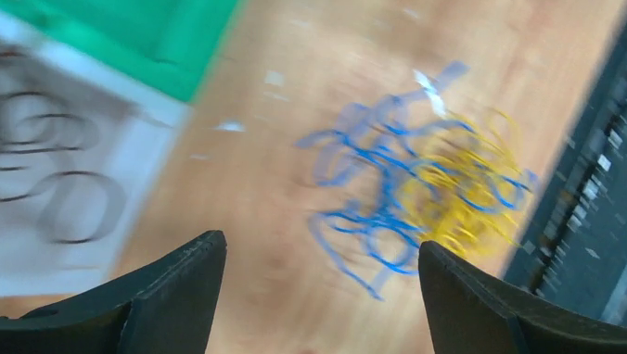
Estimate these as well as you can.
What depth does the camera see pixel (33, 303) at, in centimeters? 25.7 cm
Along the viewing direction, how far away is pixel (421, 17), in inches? 10.6 in
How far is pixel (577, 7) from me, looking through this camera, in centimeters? 28.4 cm
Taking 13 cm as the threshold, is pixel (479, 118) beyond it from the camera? yes
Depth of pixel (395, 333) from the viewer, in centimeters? 29.2 cm
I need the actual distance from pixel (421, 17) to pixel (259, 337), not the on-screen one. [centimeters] 24.7 cm
